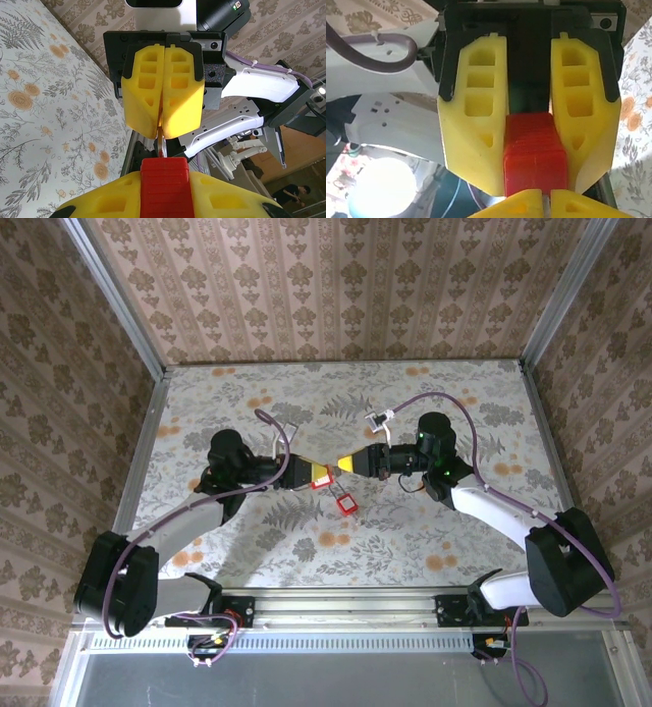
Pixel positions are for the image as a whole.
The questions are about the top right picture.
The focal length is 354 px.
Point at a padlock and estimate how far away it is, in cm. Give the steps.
Position in the image: (535, 156)
Edge pixels: (504, 155), (565, 152)
Size in pixels = √((565 − 504)² + (155 − 152)²) = 61 px
Physical size ≈ 1.9 cm
Distance from the camera = focal length × physical size ÷ size in pixels = 354 × 1.9 ÷ 61 = 11.0 cm
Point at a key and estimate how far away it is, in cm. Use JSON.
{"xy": [546, 212], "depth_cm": 7.8}
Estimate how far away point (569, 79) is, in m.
0.14
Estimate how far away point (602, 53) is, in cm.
15.0
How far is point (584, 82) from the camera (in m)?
0.14
